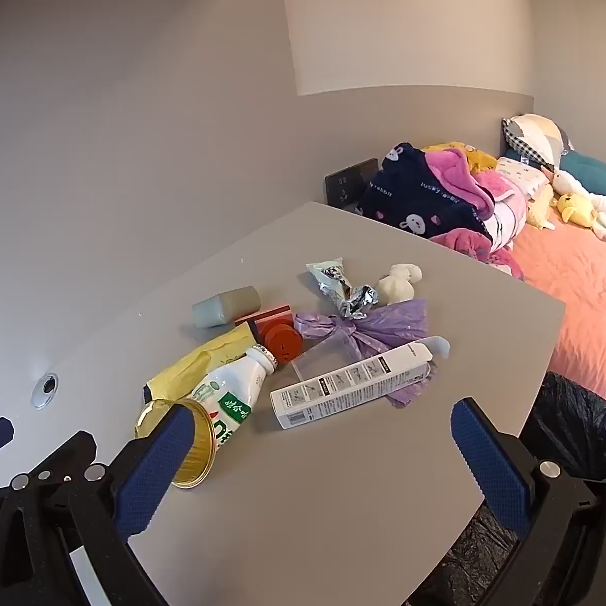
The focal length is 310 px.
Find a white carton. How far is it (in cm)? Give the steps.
Pixel: (371, 379)
Edges: (356, 362), (369, 400)
Span in pixels = √((369 − 356)² + (400 − 362)²) = 40 px
Physical span ≈ 3.6 cm
Depth = focal length × physical span ÷ span in pixels = 310 × 3.6 ÷ 40 = 27.9 cm
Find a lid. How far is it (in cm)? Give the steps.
Pixel: (261, 354)
Edges: (251, 347), (275, 368)
Span in pixels = √((275 − 251)² + (368 − 347)²) = 32 px
Physical span ≈ 3.0 cm
Depth = focal length × physical span ÷ span in pixels = 310 × 3.0 ÷ 32 = 29.1 cm
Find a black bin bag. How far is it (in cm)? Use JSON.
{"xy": [571, 427], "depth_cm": 34.4}
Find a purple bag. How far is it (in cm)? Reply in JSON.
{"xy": [391, 326], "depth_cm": 31.2}
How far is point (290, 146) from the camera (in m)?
0.496
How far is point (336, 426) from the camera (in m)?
0.263
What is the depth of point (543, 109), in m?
1.651
